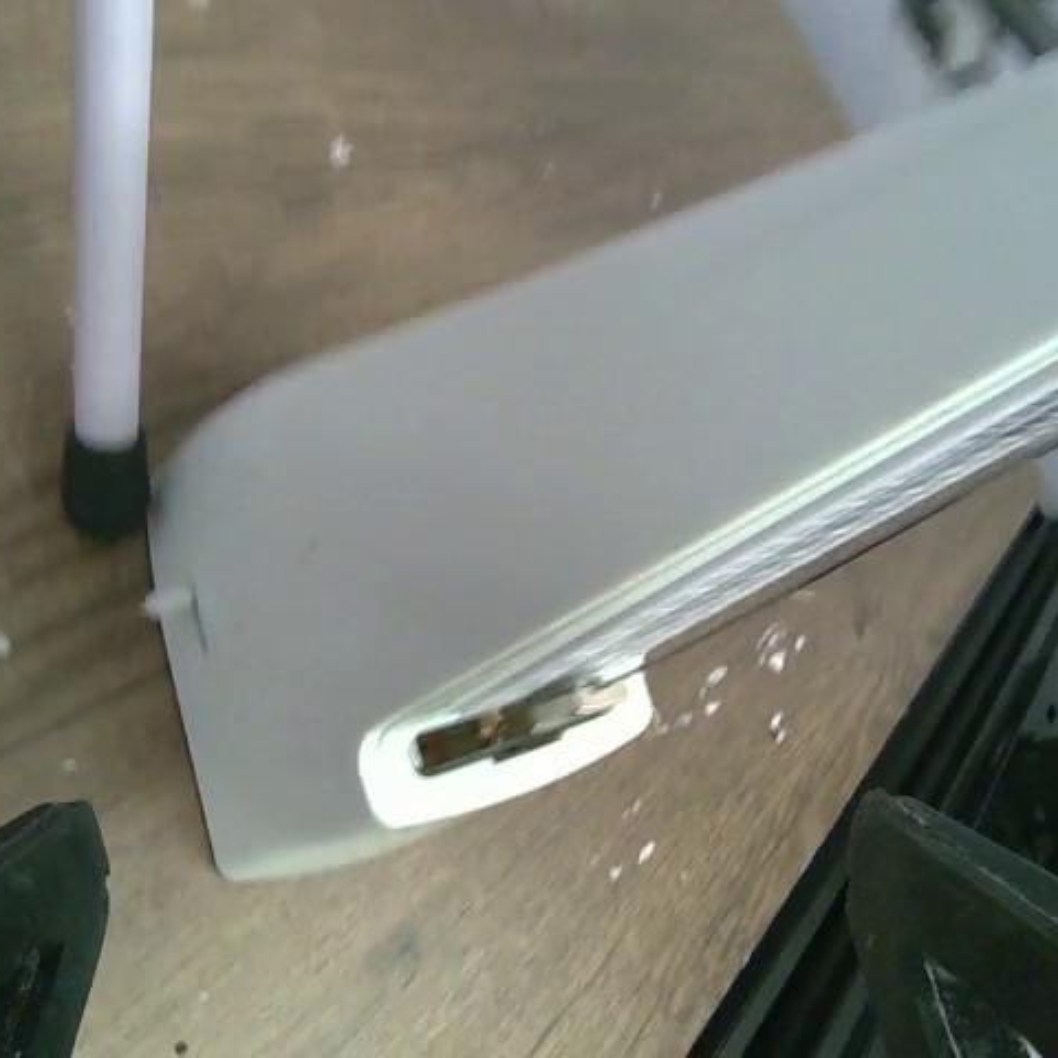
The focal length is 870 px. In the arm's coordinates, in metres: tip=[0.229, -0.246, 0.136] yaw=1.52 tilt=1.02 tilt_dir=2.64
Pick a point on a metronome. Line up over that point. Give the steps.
Metronome: at (640, 486)
Where the gripper would land: (148, 897)
Offset right in the picture ~ 0.018 m
Offset up in the picture ~ 0.045 m
Picture right, in the arm's axes = (cos(yaw), sin(yaw)) = (cos(1.52), sin(1.52)) = (0.051, 0.999)
Picture up, in the arm's axes = (-sin(yaw), cos(yaw)) = (-0.999, 0.051)
Move = offset right * picture right + offset up * picture up = 0.018 * (0.051, 0.999) + 0.045 * (-0.999, 0.051) = (-0.044, 0.020) m
Goal = tip + move = (0.229, -0.246) + (-0.044, 0.020) = (0.185, -0.226) m
Distance to move = sqrt((-0.044)**2 + 0.020**2) = 0.048 m
Lined up before moving (within 0.02 m)? 0.048 >= 0.02, so no
